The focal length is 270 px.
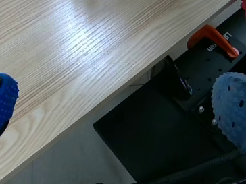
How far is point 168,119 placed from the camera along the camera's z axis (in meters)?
0.498

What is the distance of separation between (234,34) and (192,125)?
0.207 metres

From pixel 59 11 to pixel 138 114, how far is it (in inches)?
10.41

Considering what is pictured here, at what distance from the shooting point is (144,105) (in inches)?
19.96

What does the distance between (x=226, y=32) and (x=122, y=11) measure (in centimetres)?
31.8

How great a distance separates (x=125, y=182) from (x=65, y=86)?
2.442 feet

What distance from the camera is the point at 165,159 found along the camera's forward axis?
0.481m

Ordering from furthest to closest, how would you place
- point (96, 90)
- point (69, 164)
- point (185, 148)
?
point (69, 164) → point (185, 148) → point (96, 90)

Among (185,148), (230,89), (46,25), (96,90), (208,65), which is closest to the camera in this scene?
(230,89)

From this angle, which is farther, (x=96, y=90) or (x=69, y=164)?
(x=69, y=164)

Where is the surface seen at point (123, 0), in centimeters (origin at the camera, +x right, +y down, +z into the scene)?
(0.1, -10.9, 31.0)

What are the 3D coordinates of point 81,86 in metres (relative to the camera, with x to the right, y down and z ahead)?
(-0.043, -0.006, 0.270)

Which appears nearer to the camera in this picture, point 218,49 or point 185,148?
point 185,148

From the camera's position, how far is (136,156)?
1.598 ft

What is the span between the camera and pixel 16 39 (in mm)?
285

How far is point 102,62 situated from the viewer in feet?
0.921

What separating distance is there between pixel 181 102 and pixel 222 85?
405 millimetres

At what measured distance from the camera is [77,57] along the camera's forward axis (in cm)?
28.1

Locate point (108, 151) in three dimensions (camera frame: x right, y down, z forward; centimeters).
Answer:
(-5.4, 21.3, 97.0)

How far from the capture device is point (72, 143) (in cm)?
97.1

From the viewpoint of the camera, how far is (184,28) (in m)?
0.300

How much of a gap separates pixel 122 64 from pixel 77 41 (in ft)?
0.182

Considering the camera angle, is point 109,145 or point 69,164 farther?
point 69,164
